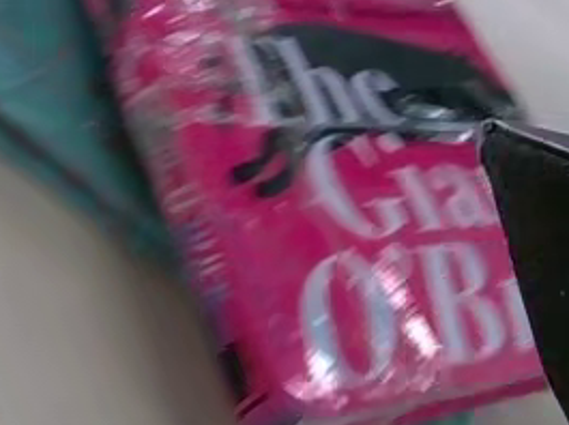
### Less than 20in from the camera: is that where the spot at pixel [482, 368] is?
yes

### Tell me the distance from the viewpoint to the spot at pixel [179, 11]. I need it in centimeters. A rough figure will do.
27cm from the camera.

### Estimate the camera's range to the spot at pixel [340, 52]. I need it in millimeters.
303mm, roughly.

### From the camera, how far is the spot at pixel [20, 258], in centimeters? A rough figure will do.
Approximately 23cm.

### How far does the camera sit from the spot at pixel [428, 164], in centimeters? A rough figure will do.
Estimated at 29cm.

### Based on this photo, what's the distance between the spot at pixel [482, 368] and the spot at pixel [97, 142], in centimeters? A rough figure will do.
About 13cm.

